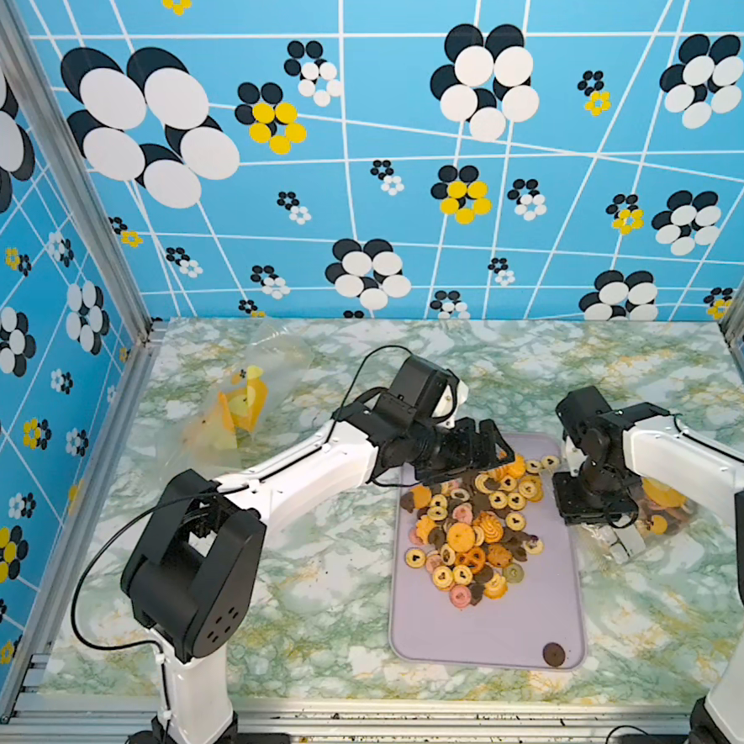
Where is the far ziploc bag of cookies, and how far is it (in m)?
(258, 398), 1.026 m
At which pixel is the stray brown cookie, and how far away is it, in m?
(554, 654), 0.832 m
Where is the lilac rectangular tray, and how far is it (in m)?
(430, 629), 0.854 m
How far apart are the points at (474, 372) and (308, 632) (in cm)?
54.3
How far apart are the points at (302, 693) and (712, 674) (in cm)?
54.3
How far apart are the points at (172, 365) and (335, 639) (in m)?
0.60
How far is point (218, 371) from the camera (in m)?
1.16
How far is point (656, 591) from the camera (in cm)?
89.5
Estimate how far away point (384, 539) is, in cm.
94.7
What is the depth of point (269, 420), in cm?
106.6
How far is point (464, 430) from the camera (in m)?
0.79
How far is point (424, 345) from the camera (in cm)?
120.3
